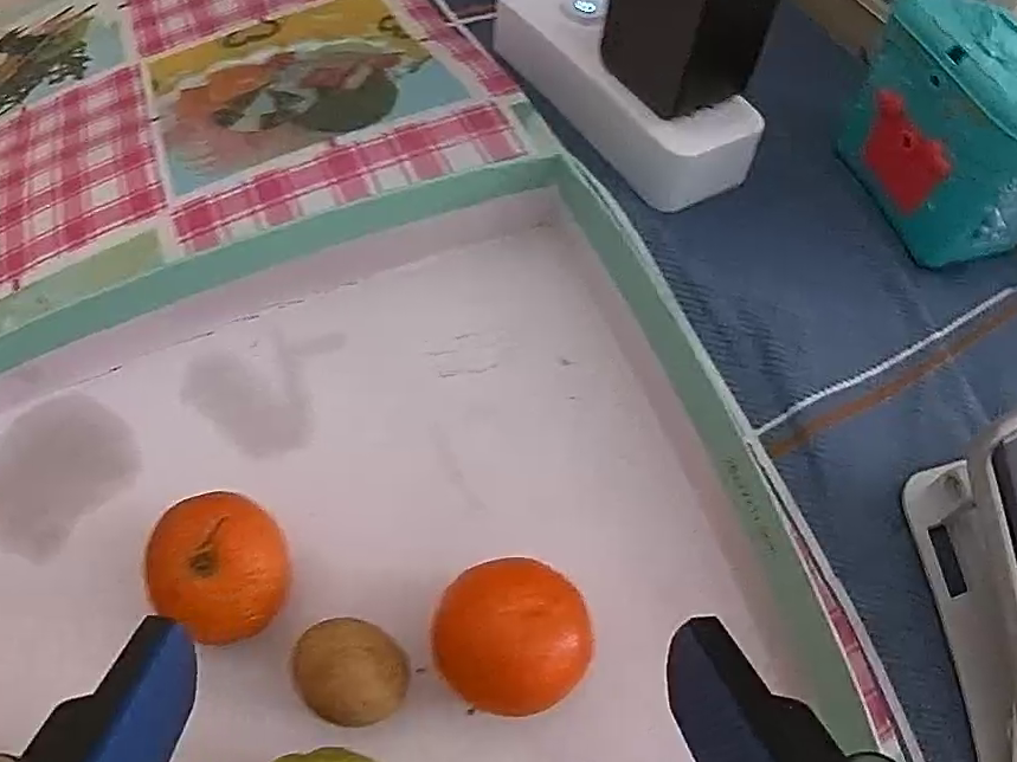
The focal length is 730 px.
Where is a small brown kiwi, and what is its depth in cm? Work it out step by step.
Position in the image: (351, 670)
Edges: (291, 673), (410, 673)
Size in pixels = 410 - 291 = 119 px
Actual size ~ 2.7 cm
Distance from the camera = focal length * actual size / size in pixels = 730 * 2.7 / 119 = 16.6 cm
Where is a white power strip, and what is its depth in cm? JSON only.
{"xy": [623, 104], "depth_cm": 22.6}
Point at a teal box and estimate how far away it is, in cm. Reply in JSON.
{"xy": [964, 131], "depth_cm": 17.8}
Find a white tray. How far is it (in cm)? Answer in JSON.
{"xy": [549, 285], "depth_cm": 21.8}
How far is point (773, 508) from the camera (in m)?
0.16
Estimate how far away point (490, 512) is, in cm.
19.1
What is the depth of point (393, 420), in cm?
20.3
